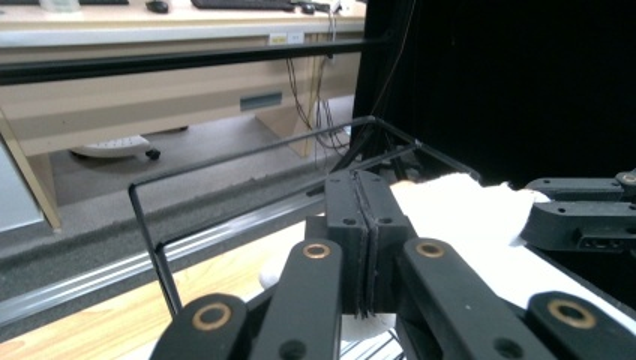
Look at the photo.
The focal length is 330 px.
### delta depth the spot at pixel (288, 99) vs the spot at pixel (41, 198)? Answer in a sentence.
The camera's distance to the spot at pixel (288, 99) is greater than its distance to the spot at pixel (41, 198) by 42.6cm.

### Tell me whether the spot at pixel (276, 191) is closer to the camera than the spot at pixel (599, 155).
no

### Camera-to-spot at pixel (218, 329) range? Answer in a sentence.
Seen from the camera, the spot at pixel (218, 329) lies at a depth of 5.2cm.

